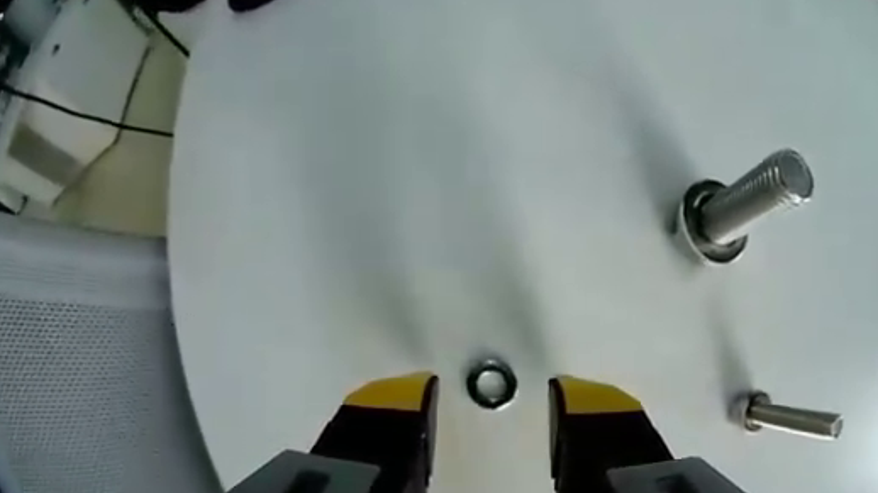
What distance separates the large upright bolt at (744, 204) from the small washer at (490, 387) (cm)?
Going straight from the large upright bolt at (744, 204) to the small washer at (490, 387) covers 11.6 cm.
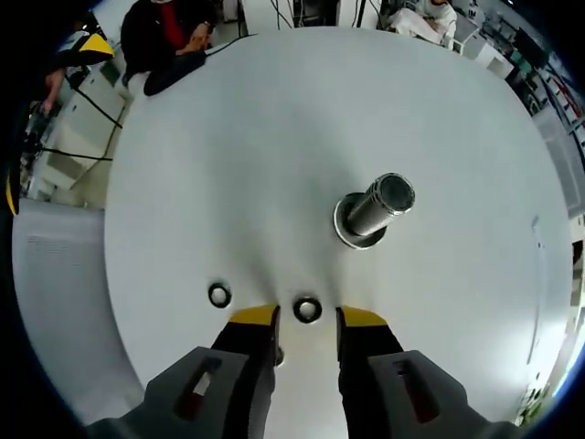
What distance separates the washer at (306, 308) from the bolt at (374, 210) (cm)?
Going straight from the washer at (306, 308) to the bolt at (374, 210) covers 8.4 cm.
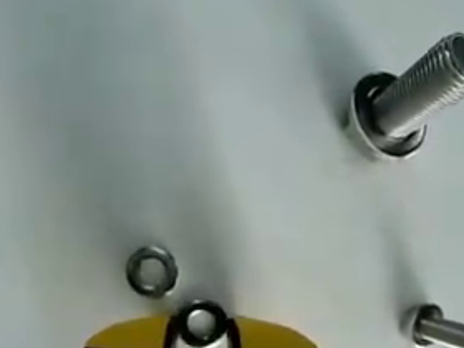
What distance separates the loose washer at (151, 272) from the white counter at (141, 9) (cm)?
Going straight from the loose washer at (151, 272) to the white counter at (141, 9) covers 11.9 cm.
